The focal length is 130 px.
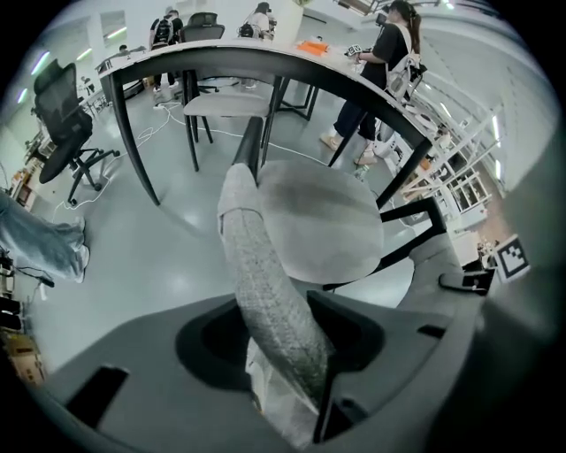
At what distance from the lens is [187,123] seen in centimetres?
53.8

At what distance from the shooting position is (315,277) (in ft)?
0.950

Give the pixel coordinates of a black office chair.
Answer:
[66, 124]

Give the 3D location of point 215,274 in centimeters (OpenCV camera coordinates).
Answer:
(-33.7, 24.7, 61.8)

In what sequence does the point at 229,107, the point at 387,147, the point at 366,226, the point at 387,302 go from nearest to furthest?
the point at 366,226 < the point at 229,107 < the point at 387,302 < the point at 387,147

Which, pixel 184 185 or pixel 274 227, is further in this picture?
pixel 184 185

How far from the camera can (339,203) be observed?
0.369 metres

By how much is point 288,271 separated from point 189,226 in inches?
26.17

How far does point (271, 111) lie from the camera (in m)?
0.570

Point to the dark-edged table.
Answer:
(266, 62)

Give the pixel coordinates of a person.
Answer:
(381, 71)

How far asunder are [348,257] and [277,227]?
201 mm

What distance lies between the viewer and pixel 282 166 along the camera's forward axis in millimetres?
367

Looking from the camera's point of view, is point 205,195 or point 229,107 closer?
point 229,107

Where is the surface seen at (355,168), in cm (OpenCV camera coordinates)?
(80.1, -62.3, 126.4)

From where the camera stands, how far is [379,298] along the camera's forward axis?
774mm

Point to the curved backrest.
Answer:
[248, 143]

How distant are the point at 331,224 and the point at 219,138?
1.191m

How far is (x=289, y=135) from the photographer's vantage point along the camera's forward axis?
1216 mm

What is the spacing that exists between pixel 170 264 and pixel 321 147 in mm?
1612

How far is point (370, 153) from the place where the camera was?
1.203 m
